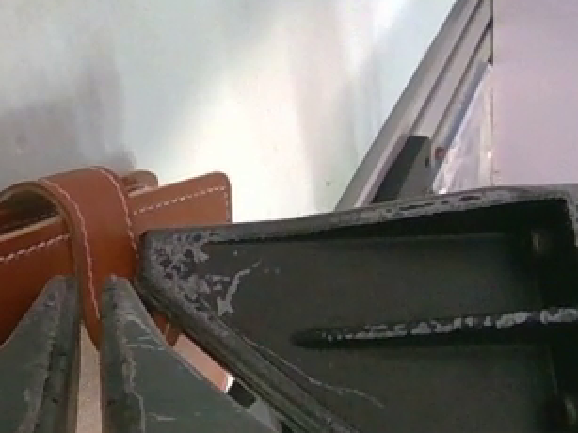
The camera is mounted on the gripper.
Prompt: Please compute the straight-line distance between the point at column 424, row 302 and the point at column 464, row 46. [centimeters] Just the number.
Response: 42.2

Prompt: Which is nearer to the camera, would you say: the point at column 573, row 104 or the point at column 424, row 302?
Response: point at column 424, row 302

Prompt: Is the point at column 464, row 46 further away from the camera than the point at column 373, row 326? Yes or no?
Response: Yes

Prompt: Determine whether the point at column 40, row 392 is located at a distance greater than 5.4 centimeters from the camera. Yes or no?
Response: Yes

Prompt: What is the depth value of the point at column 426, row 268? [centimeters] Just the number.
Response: 16.5

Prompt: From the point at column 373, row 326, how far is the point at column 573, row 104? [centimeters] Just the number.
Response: 54.8

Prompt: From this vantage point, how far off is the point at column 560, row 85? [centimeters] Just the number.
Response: 65.6

